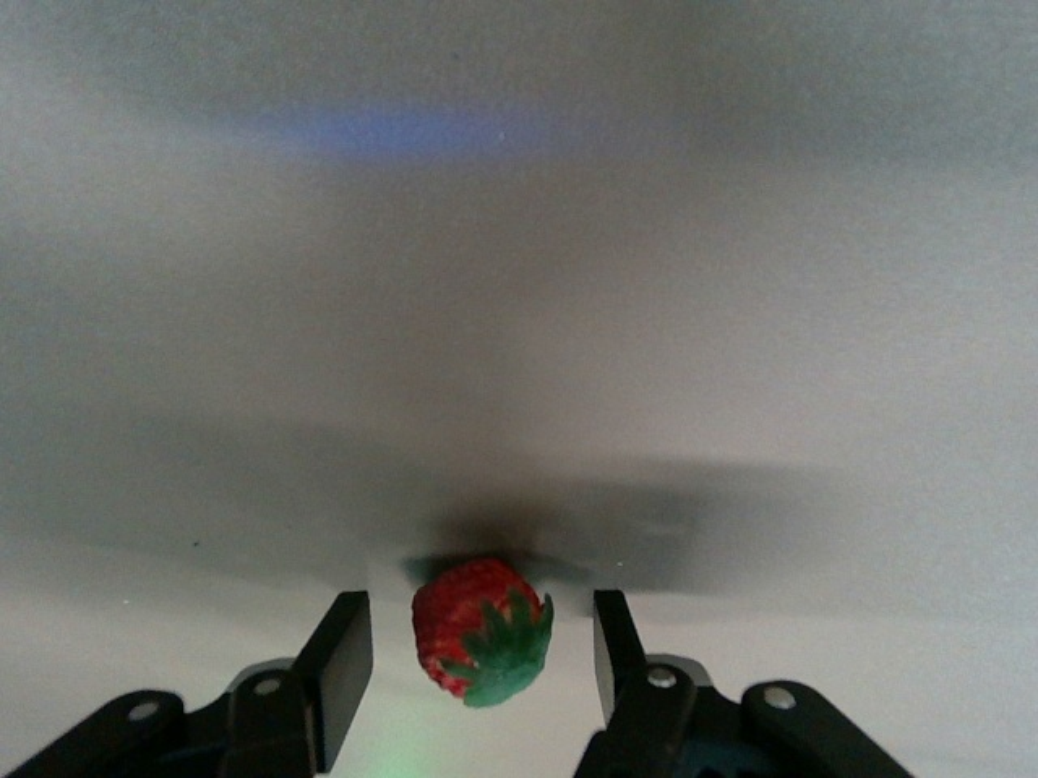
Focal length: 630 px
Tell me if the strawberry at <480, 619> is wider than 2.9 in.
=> nope
